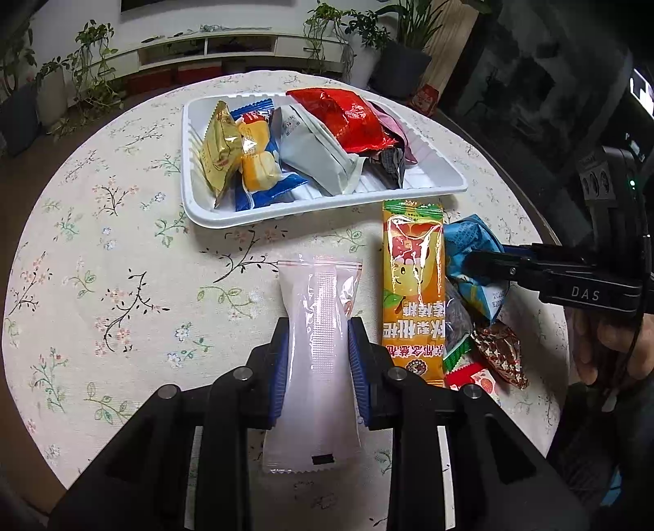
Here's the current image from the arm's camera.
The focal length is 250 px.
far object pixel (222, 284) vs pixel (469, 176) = Pixel (469, 176).
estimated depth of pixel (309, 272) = 0.145 m.
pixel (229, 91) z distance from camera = 0.319 m.
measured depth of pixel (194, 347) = 0.134 m.
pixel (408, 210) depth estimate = 0.169 m.
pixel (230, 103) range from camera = 0.238 m.
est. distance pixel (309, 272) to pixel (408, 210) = 0.085 m.
